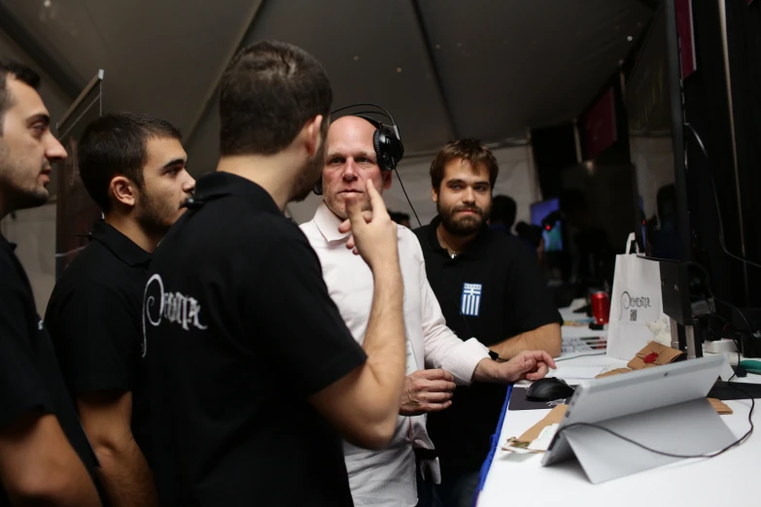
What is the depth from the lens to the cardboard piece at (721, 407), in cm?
127.8
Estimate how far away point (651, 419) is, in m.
1.04
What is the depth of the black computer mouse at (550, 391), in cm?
150.1
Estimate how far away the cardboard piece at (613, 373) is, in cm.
169.8
